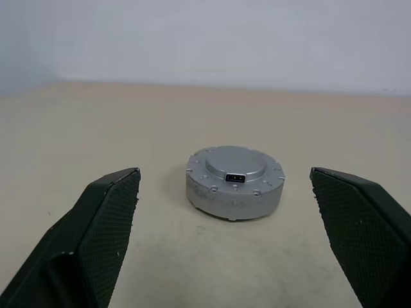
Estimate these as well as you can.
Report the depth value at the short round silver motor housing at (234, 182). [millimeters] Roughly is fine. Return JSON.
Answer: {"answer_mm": 206}
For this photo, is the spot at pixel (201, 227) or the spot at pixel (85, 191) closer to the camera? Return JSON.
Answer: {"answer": "spot at pixel (85, 191)"}
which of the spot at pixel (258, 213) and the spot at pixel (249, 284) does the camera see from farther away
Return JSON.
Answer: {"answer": "spot at pixel (258, 213)"}
